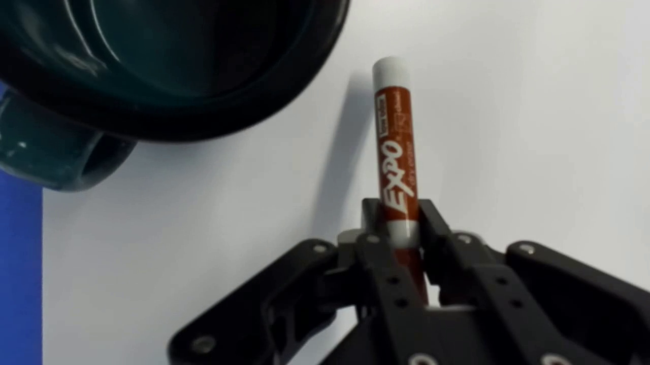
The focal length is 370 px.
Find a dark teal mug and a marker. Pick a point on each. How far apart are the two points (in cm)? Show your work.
Dark teal mug: pixel (186, 86), depth ≈ 16.9 cm
Marker: pixel (396, 148), depth ≈ 16.0 cm
Gap in the image plane ≈ 9.8 cm
Depth gap = 16.9 − 16.0 = 0.9 cm
Total distance = √(gap in the image plane² + depth gap²) = √(9.8² + 0.9²) = 9.8 cm
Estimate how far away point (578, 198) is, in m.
0.248
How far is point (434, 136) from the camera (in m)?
0.218
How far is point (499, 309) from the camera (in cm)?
8.6
